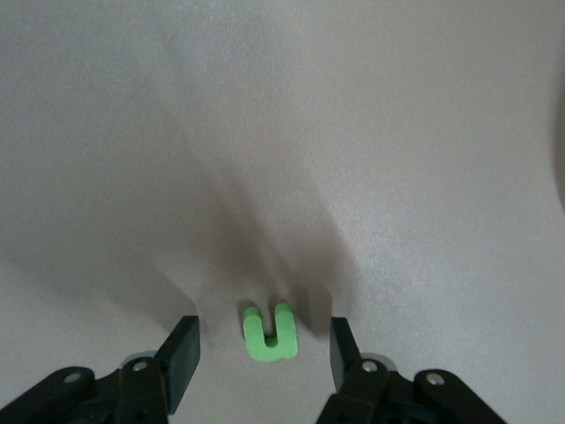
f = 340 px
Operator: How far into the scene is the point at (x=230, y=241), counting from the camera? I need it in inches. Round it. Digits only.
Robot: 6
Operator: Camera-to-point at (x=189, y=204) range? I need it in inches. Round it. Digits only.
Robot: 6
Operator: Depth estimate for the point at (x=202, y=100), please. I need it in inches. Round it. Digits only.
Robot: 5
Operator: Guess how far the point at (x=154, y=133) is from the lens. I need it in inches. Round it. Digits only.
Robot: 6
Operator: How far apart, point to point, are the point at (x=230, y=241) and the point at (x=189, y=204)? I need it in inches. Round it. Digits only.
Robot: 1
